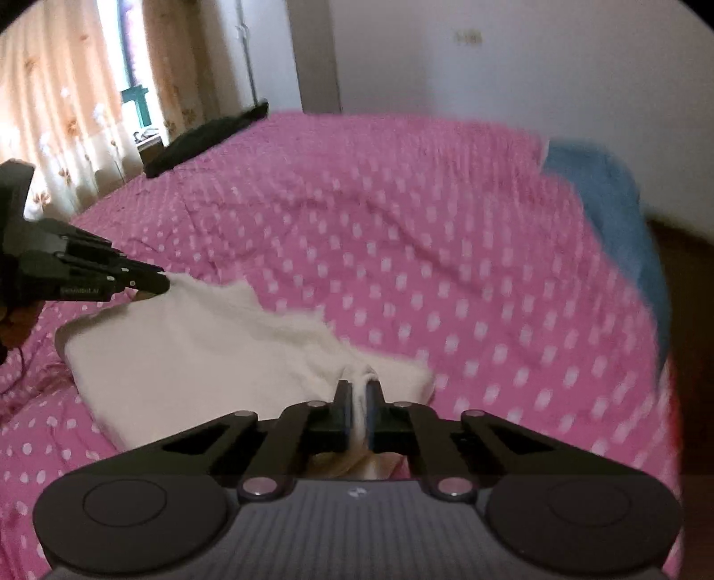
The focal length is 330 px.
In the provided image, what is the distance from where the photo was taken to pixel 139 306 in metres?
0.239

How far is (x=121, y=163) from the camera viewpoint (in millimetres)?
1550

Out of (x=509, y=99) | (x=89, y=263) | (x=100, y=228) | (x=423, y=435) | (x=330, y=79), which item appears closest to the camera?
(x=423, y=435)

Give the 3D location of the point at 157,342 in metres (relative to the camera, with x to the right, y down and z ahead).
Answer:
(-0.134, 0.023, 0.195)

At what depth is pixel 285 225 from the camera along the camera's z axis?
0.354m

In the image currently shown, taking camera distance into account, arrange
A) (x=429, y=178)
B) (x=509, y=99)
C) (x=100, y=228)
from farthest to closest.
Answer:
(x=509, y=99) → (x=100, y=228) → (x=429, y=178)

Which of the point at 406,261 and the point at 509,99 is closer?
the point at 406,261

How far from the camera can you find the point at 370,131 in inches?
33.59

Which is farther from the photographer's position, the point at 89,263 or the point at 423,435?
the point at 89,263

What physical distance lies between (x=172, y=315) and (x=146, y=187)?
0.606 m

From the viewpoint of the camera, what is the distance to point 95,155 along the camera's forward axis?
4.499ft

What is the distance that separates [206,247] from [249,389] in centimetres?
26.7

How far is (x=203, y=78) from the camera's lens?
1737 millimetres

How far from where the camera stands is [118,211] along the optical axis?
535 millimetres

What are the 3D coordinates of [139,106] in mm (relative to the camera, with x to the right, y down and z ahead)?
(-1905, -1761, 2037)

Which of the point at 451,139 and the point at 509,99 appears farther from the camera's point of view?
the point at 509,99

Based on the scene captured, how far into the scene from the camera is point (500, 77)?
1429 mm

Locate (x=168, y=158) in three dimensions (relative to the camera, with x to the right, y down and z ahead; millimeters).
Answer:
(-712, -568, 1021)

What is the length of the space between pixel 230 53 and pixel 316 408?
2390 mm

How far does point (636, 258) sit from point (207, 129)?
1.394 m

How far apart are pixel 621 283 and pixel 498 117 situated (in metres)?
1.821

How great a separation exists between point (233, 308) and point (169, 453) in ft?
0.552

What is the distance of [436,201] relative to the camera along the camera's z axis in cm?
31.2
